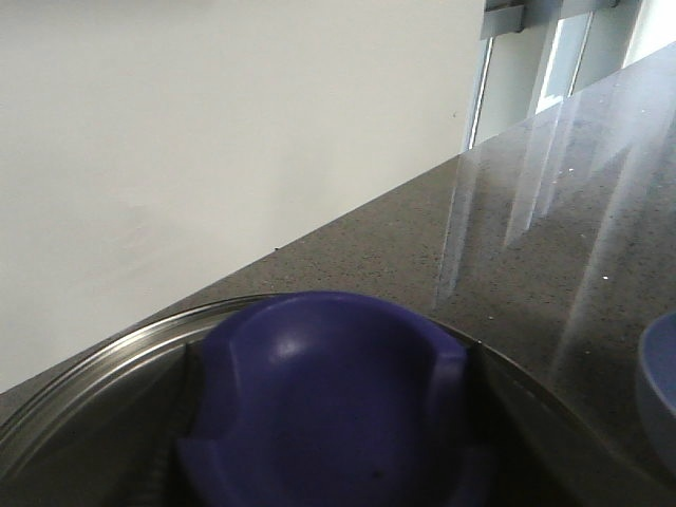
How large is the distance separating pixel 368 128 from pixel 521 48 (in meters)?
1.07

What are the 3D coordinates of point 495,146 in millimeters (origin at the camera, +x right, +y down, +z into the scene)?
(230, -126, 765)

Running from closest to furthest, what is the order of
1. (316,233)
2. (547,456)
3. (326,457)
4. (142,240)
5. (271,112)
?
(547,456), (326,457), (142,240), (271,112), (316,233)

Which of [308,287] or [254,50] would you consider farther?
[308,287]

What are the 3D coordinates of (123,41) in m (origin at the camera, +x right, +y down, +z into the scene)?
(-0.135, -0.119, 0.328)

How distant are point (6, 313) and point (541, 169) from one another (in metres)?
0.63

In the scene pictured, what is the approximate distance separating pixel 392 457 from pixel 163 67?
32.7 cm

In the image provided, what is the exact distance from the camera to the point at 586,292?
484 mm

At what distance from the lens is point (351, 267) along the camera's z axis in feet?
1.62

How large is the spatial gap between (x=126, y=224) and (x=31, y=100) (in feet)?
0.34

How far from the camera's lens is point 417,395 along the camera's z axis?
0.10 m

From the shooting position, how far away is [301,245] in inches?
20.52

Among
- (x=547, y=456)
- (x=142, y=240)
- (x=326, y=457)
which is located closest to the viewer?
(x=547, y=456)

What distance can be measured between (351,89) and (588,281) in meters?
0.29

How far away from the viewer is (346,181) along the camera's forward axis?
55.4cm

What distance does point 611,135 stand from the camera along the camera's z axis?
32.66 inches

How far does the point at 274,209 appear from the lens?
0.48m

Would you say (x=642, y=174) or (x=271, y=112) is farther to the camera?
(x=642, y=174)

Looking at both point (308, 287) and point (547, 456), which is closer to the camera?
point (547, 456)

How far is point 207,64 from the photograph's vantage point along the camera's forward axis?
378 mm

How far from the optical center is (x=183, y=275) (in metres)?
0.43

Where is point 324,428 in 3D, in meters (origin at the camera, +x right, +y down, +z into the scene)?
(-0.003, 0.037, 0.098)

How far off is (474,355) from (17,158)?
0.30 meters
